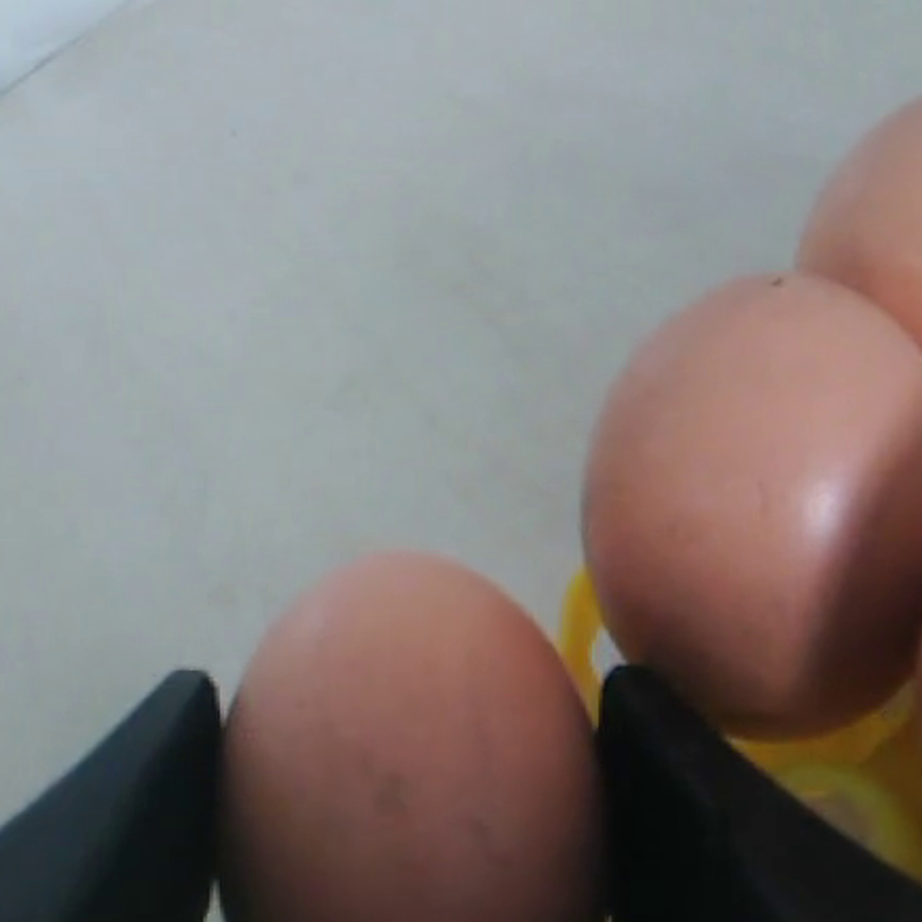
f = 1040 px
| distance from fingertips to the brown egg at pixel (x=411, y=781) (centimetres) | 2.8 |
